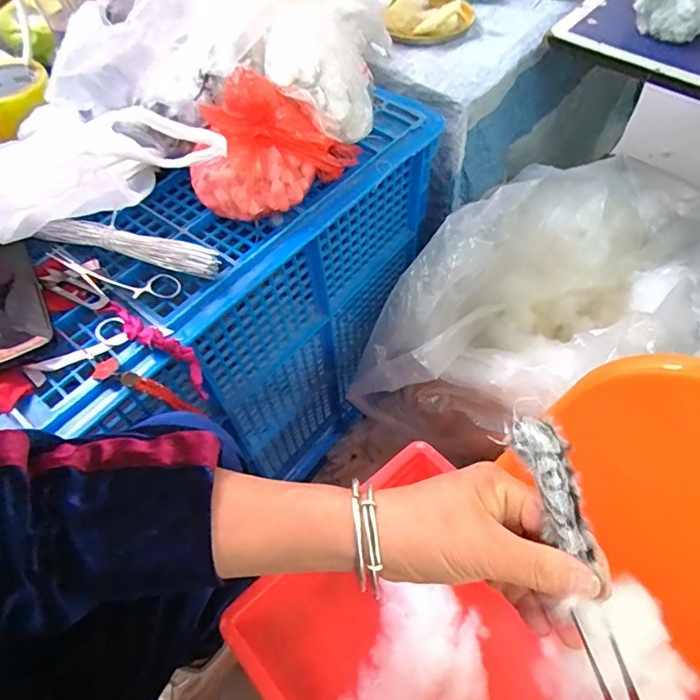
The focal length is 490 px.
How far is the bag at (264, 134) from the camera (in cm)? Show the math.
Opposite edges: (225, 80), (337, 179)
Actual size ≈ 14.8 cm
Size in the image = √((337 − 225)² + (179 − 80)²) = 149 px
Depth = focal length × actual size ÷ size in the image = 490 × 14.8 ÷ 149 = 48.7 cm
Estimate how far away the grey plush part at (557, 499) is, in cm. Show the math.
Opposite edges: (528, 416), (581, 561)
Actual size ≈ 8.3 cm
Size in the image = √((581 − 528)² + (561 − 416)²) = 154 px
Depth = focal length × actual size ÷ size in the image = 490 × 8.3 ÷ 154 = 26.4 cm
